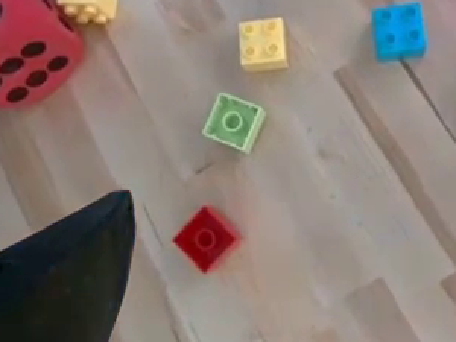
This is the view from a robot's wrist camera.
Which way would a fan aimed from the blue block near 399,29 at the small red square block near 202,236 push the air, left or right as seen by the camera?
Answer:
left
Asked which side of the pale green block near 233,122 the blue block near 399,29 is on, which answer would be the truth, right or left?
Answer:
right
